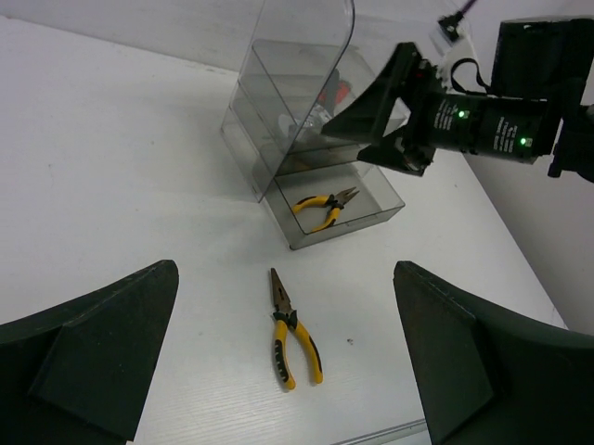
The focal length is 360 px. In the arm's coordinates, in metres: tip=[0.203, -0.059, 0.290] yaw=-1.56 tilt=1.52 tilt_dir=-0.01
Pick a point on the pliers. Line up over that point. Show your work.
Pliers: pixel (285, 317)
Where the gripper would land: (176, 401)
Error right in the picture ≈ 0.115 m
Error up in the picture ≈ 0.107 m
Picture right, in the arm's axes = (cos(yaw), sin(yaw)) = (cos(-1.56), sin(-1.56)) = (0.011, -1.000)
Picture up, in the arm's axes = (-sin(yaw), cos(yaw)) = (1.000, 0.011)
Move = error right * picture right + error up * picture up = 0.115 * (0.011, -1.000) + 0.107 * (1.000, 0.011) = (0.108, -0.114) m
New position = tip + move = (0.203, -0.059) + (0.108, -0.114) = (0.311, -0.173) m
Distance to move = sqrt(0.108^2 + (-0.114)^2) = 0.157 m
Lined up before the move (within 0.02 m)? 0.157 >= 0.02, so no
